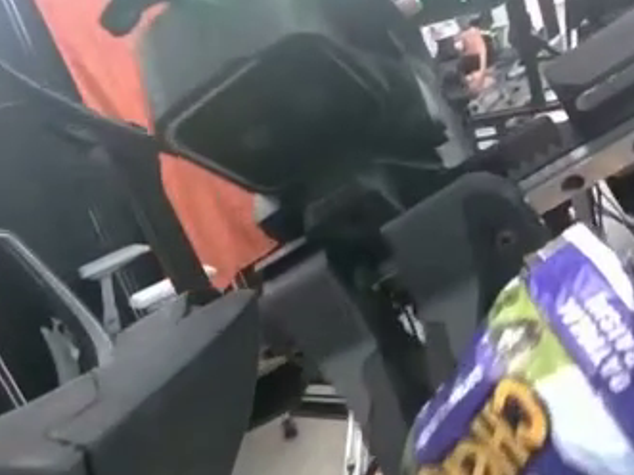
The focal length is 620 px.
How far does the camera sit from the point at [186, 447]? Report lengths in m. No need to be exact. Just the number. 0.08
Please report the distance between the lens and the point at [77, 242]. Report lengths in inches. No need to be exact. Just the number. 83
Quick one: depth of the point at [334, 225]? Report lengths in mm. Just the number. 171
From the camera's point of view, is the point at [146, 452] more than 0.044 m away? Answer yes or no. Yes.
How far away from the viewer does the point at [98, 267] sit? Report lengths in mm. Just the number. 2068
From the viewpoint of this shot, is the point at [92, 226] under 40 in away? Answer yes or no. No.
